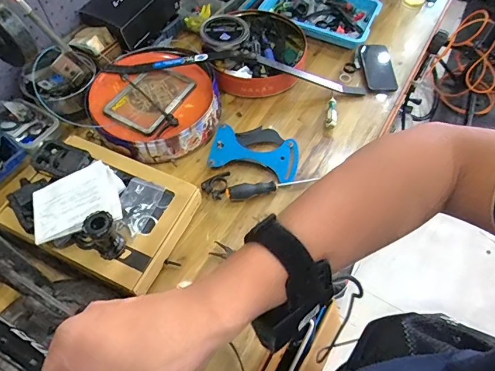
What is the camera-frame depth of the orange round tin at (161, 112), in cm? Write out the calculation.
Edge pixels: (85, 105), (221, 105)
Real size parallel to the image plane ≈ 31.4 cm
Size in the image = 221 − 85 = 136 px
Focal length ≈ 380 px
Depth = focal length × real size / size in the image = 380 × 31.4 / 136 = 87.7 cm
